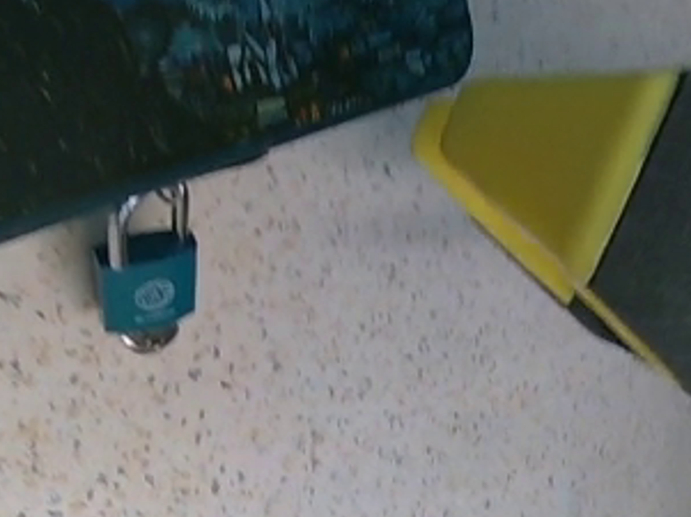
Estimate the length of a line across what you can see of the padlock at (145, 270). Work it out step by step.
True size ≈ 2.4 cm
Edge pixels: (99, 277), (195, 264)
Size in the image = √((195 - 99)² + (277 - 264)²) = 97 px
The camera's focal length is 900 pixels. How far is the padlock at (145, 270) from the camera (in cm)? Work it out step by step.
Distance = focal length × true size / size in the image = 900 × 2.4 / 97 = 22.3 cm
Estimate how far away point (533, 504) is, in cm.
39.8
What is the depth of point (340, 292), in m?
0.305
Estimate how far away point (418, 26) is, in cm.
21.7
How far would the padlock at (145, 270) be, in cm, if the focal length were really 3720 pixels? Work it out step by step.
Distance = focal length × true size / size in the image = 3720 × 2.4 / 97 = 92.0 cm
